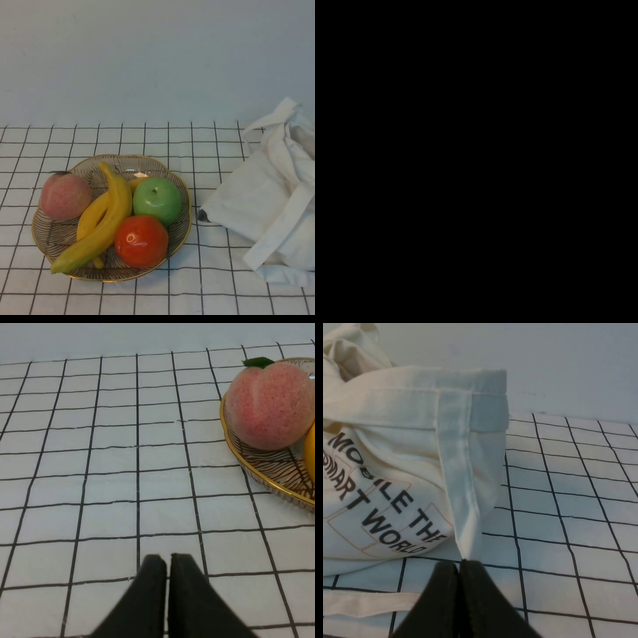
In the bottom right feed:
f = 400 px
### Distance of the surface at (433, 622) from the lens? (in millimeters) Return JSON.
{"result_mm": 81}

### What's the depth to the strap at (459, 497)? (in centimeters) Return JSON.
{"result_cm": 25.0}

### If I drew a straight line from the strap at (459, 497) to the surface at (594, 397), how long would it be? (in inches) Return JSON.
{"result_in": 14.7}

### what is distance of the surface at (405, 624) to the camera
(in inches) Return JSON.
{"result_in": 3.2}

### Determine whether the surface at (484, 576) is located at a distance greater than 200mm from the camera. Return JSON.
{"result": false}

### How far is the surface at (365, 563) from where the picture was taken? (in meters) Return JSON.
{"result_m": 0.292}

